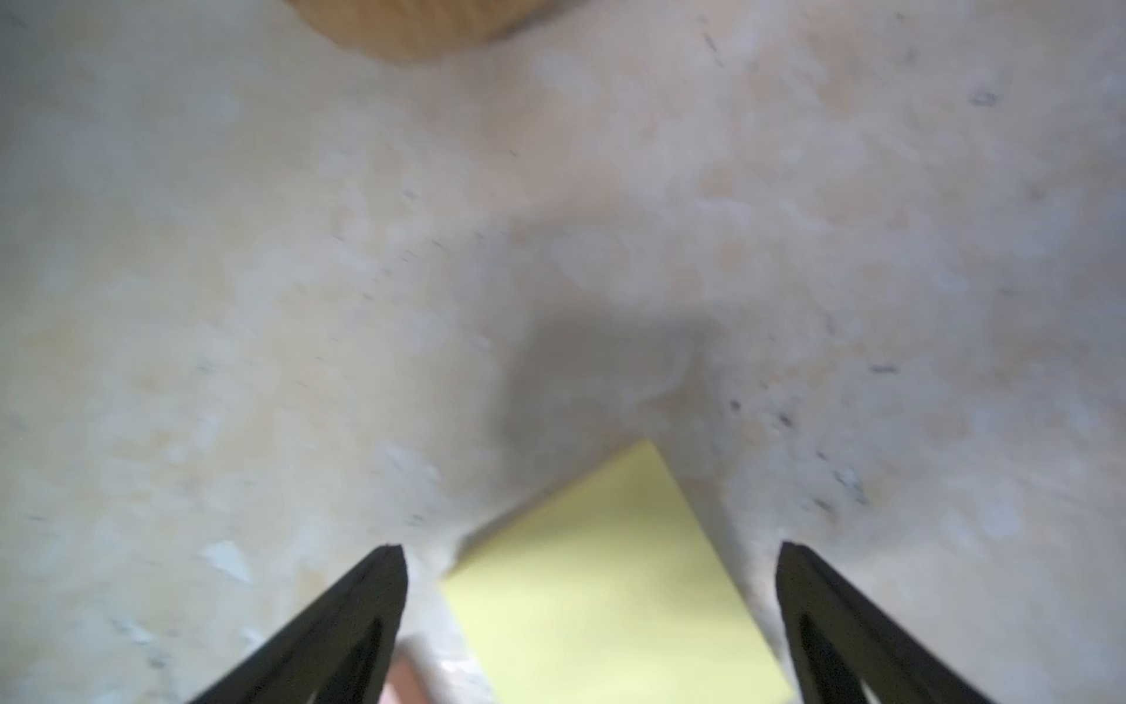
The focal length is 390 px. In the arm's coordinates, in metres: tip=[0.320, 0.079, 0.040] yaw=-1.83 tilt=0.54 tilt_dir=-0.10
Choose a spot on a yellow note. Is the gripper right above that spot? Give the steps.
Yellow note: pixel (609, 597)
Where the gripper would land: (592, 519)
Error right in the picture: about 0.005 m
Error up in the picture: about -0.022 m
Picture right, in the arm's axes = (cos(yaw), sin(yaw)) = (cos(-1.83), sin(-1.83)) = (-0.256, -0.967)
Picture up, in the arm's axes = (-sin(yaw), cos(yaw)) = (0.967, -0.256)
Move = error right * picture right + error up * picture up = 0.005 * (-0.256, -0.967) + (-0.022) * (0.967, -0.256) = (-0.023, 0.001) m
New position = tip + move = (0.320, 0.079) + (-0.023, 0.001) = (0.297, 0.080) m
Distance to move = sqrt((-0.023)^2 + 0.001^2) = 0.023 m
Lined up (within 0.02 m)? 0.023 >= 0.02, so no
